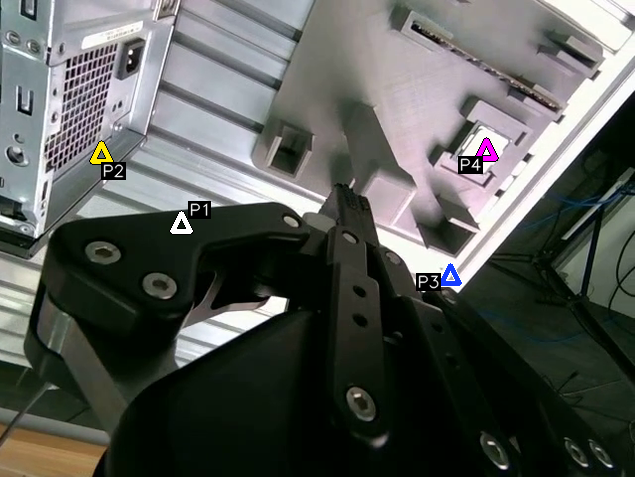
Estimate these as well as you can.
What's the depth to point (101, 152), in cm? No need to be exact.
28cm
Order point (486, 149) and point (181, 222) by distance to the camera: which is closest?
point (181, 222)
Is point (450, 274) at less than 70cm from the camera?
yes
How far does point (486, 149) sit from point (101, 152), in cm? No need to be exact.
30cm
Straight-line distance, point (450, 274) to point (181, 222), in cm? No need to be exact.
38cm
